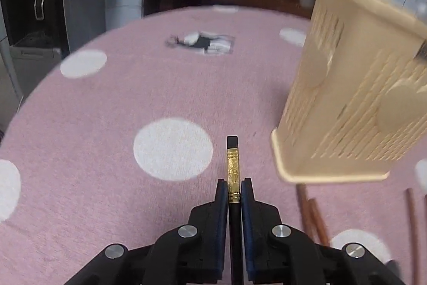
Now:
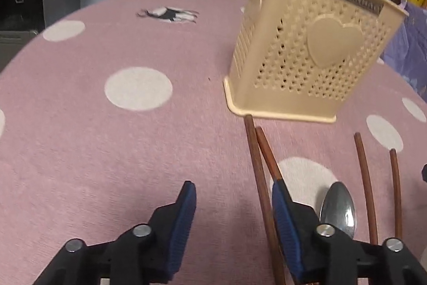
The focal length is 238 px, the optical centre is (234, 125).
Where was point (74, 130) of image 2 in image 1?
[101, 205]
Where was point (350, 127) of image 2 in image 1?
[401, 181]
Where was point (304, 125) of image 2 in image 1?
[357, 186]
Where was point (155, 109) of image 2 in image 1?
[194, 179]
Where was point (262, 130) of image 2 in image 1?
[315, 201]
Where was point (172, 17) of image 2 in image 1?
[206, 47]
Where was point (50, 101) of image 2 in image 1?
[69, 162]
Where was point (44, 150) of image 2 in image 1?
[68, 227]
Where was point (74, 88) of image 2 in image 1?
[96, 146]
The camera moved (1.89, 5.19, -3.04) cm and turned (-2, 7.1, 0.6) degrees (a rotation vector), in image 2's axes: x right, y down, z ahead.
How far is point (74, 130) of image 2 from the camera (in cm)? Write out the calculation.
Same point in image 1: (101, 205)
Lens distortion: too large to triangulate
Estimated depth: about 17.0 cm
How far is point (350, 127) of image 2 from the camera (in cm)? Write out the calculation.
Same point in image 1: (401, 181)
Lens distortion: too large to triangulate
Estimated depth: about 27.1 cm
